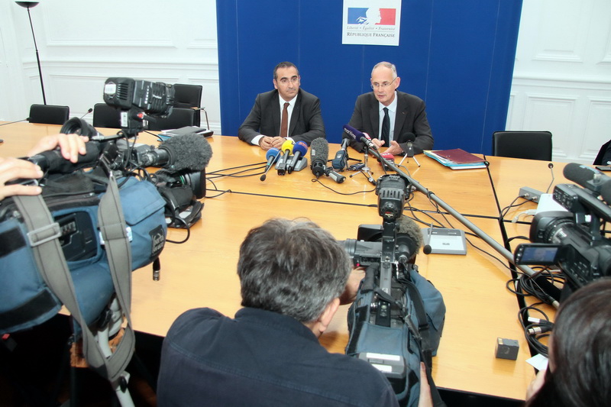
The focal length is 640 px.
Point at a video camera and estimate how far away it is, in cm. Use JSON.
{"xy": [393, 295], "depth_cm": 152.6}
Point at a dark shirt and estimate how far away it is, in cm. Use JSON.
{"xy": [260, 365], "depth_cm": 121.1}
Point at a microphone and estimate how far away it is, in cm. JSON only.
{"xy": [180, 153], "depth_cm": 195.2}
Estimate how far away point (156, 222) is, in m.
1.517
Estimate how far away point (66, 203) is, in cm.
137.3
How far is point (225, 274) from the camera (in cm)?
195.7
